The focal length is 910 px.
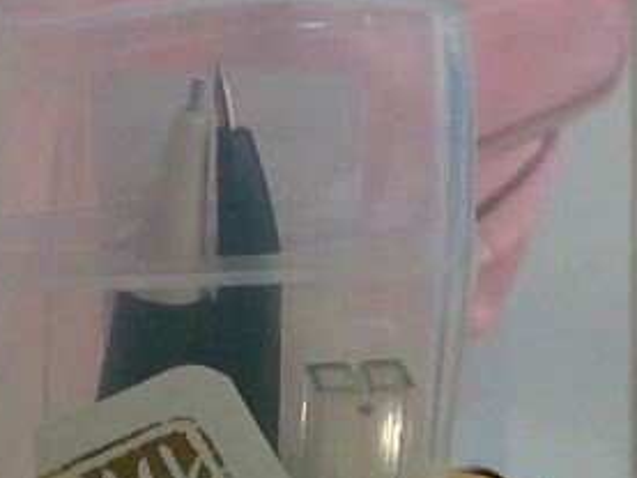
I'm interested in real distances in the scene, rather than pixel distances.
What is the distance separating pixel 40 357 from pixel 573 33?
0.260 metres

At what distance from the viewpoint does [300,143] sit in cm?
8.3

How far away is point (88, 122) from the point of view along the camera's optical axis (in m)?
0.074

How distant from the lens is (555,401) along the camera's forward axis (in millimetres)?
596

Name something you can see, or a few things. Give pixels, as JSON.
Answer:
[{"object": "clear plastic case", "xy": [210, 224]}]

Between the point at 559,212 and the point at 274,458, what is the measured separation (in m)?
0.554

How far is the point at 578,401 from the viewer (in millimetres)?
625

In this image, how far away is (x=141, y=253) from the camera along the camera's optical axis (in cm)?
7.4

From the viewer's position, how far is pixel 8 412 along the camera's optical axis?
0.233 feet

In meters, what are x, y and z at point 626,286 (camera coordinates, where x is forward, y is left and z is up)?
(0.709, -0.225, -0.034)

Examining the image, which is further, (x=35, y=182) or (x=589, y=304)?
(x=589, y=304)

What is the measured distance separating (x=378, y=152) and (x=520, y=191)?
0.252 meters

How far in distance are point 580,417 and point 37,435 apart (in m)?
0.598

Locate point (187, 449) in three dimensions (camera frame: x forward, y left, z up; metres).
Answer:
(0.072, 0.011, -0.017)

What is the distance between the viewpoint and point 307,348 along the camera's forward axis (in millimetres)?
79

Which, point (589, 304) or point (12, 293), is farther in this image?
point (589, 304)

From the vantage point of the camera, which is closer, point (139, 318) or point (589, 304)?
point (139, 318)

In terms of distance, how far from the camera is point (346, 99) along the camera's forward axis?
0.086 m
